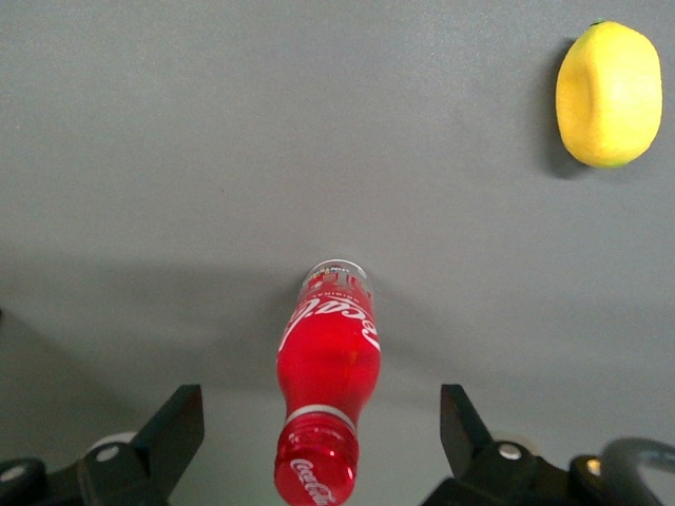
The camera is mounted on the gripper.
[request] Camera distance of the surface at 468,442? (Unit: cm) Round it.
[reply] 10 cm
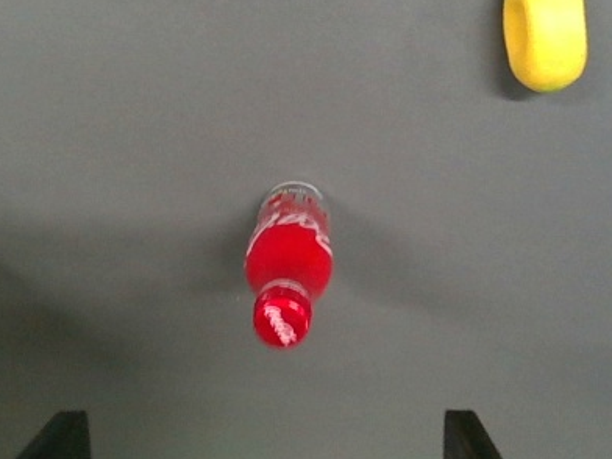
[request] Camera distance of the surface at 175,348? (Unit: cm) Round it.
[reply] 50 cm
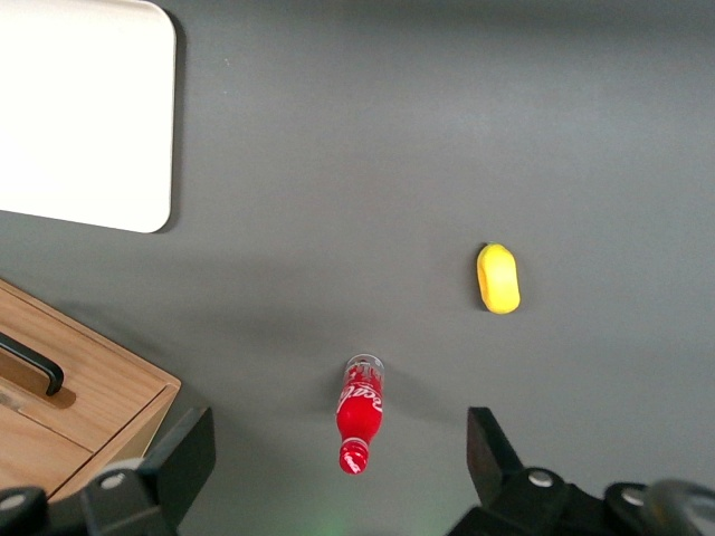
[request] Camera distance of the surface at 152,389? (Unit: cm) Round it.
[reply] 56 cm
